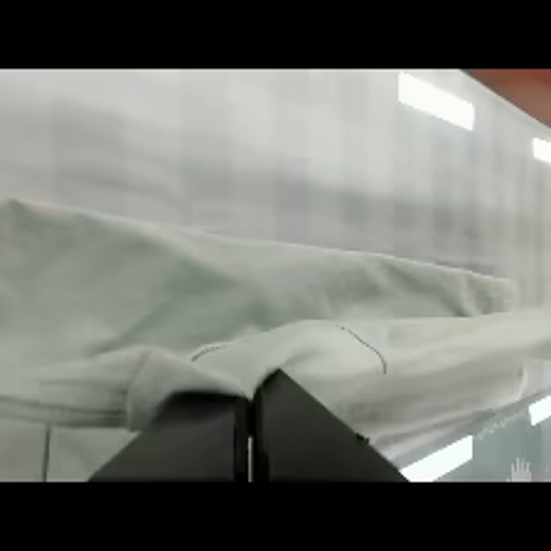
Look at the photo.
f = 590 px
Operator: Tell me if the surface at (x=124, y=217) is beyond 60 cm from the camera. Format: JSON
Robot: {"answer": false}
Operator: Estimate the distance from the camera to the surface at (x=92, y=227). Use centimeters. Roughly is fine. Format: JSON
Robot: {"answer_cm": 27}
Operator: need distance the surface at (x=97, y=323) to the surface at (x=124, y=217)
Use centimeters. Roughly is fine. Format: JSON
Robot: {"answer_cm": 6}
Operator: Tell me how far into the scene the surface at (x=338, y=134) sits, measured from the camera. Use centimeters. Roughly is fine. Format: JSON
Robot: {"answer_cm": 43}
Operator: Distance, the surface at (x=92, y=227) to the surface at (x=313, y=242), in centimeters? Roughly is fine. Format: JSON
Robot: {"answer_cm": 18}
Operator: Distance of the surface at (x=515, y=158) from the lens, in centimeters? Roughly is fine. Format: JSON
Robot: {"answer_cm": 72}
